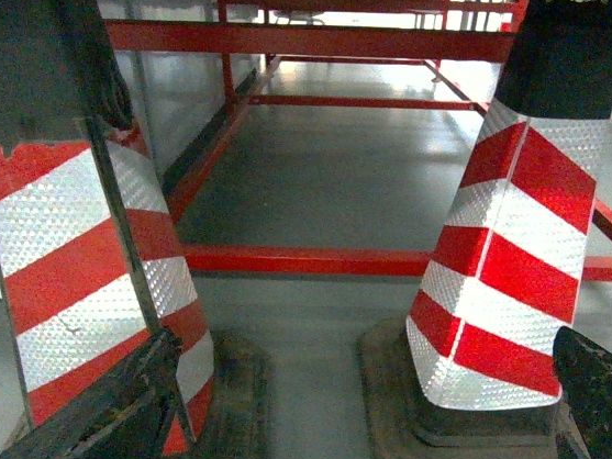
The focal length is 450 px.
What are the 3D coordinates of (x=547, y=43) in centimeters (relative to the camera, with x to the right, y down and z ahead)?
(24.7, -19.1, 44.7)

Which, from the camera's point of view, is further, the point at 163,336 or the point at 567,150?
the point at 567,150

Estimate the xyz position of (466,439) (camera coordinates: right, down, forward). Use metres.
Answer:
(0.237, 0.312, 0.632)

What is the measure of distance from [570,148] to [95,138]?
1.576 feet

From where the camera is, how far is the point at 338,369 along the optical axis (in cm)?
81.4

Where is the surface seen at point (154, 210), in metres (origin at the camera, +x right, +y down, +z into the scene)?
(-0.163, -0.020, 0.490)

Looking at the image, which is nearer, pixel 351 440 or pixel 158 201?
pixel 158 201

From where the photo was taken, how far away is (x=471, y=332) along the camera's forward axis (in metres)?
0.56

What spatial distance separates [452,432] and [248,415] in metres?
0.30

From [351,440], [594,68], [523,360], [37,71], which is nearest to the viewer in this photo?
[37,71]

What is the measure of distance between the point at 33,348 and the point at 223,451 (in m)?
0.29

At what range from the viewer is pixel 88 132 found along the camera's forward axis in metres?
0.40

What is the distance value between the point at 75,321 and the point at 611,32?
0.61 meters

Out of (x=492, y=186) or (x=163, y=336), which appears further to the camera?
(x=492, y=186)

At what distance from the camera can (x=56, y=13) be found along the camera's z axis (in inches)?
14.32

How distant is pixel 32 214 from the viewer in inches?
16.48

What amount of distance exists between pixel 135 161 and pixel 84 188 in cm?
6.4

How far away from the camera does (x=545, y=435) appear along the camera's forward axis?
63.2 centimetres

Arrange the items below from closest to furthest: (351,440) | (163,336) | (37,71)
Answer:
(163,336) < (37,71) < (351,440)

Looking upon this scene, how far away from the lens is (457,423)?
2.059ft

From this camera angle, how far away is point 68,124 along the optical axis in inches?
15.38

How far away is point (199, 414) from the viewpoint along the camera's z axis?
518 mm

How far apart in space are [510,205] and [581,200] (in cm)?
8.3
